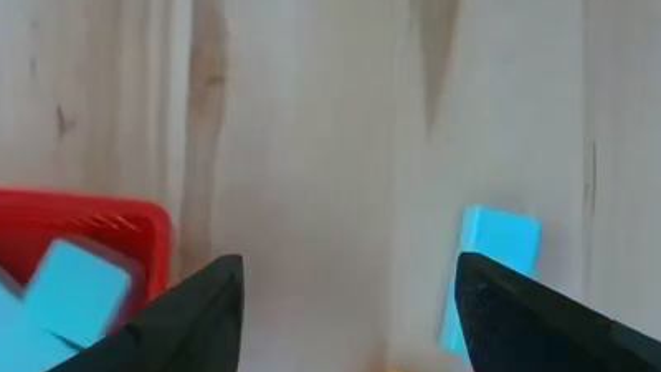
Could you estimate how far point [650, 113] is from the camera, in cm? 25.2 centimetres
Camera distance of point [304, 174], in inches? 9.0 inches
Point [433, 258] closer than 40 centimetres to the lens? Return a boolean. true
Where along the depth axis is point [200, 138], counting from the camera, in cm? 22.3 centimetres
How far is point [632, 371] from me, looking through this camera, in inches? 2.5 inches
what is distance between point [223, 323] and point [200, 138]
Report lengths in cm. 14.8 centimetres
